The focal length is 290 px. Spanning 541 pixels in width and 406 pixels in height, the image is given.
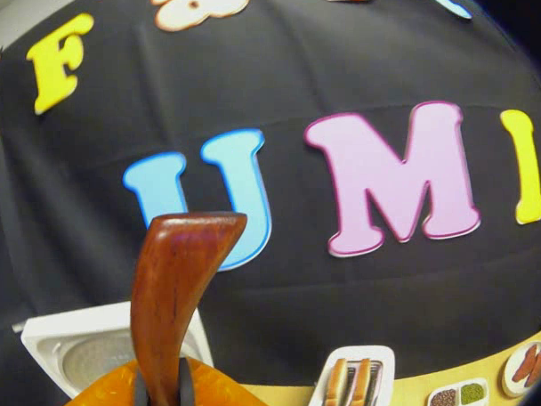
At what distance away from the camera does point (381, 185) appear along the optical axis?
0.550 meters

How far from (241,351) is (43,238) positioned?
0.651 meters

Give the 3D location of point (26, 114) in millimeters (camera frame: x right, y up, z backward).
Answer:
(-686, 341, -587)

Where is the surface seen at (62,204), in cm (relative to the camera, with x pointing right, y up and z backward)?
(-52.7, 0.7, -59.4)

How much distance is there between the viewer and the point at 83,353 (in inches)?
9.62

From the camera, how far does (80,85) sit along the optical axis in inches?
23.33

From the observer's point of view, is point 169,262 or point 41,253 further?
point 41,253

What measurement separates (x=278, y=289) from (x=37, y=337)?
485mm

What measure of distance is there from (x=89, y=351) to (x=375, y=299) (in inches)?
22.00

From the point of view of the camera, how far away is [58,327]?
22.4 cm

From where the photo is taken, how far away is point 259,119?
1.857 feet

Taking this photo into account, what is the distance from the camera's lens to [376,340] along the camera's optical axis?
1.897 ft

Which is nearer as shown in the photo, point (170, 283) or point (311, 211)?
point (170, 283)

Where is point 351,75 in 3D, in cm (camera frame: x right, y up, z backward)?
(19.7, 29.4, -52.8)

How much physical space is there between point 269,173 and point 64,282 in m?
0.642

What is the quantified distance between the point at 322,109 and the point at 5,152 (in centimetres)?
87.7

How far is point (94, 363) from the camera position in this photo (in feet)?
0.834

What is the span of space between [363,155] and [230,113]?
0.286 meters

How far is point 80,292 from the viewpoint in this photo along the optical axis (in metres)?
0.617

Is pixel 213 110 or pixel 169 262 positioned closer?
pixel 169 262

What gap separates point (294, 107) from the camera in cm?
55.4
